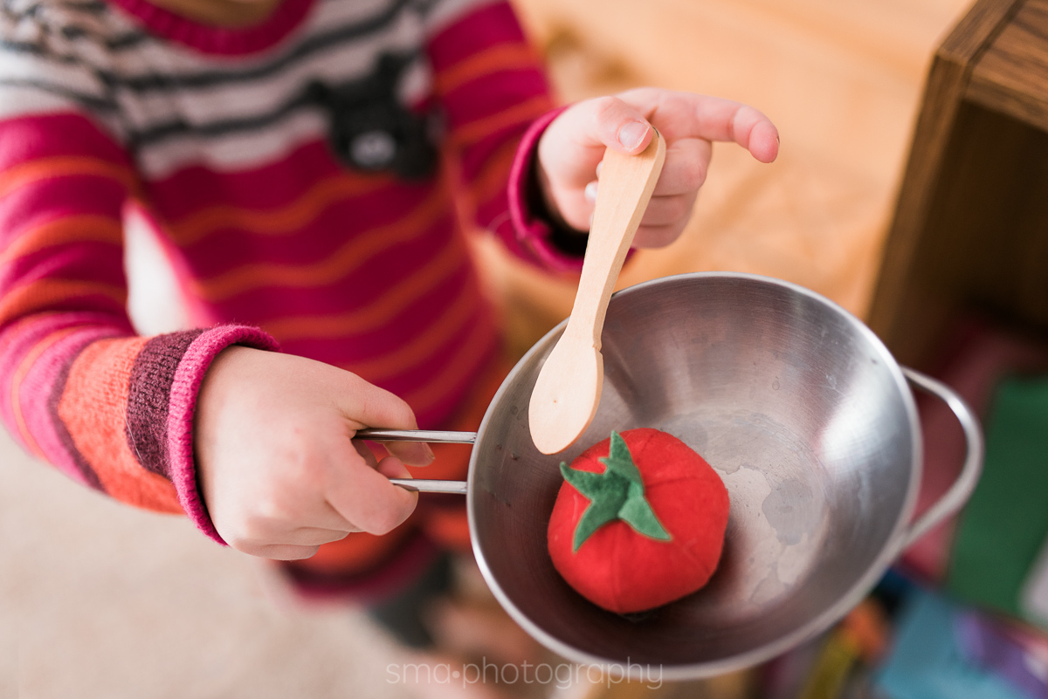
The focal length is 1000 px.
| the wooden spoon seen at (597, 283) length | 0.105 meters |
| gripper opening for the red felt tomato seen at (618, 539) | 0.058 meters |
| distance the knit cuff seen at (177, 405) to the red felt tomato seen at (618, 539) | 0.140 meters |
